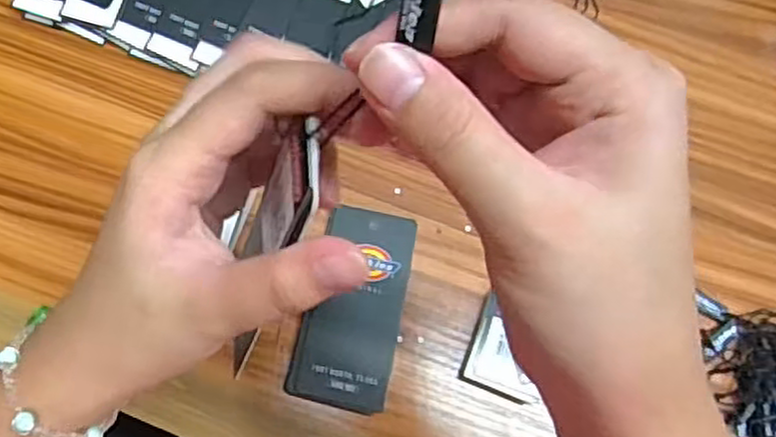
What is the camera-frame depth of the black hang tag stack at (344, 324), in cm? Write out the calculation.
Edges: (374, 210), (331, 406)
Physical span across the view ≈ 11.0 cm
Span in pixels = √((374 - 331)² + (406 - 210)²) = 201 px
Focal length ≈ 710 px
Distance from the camera = focal length × physical span / span in pixels = 710 × 11.0 / 201 = 38.9 cm
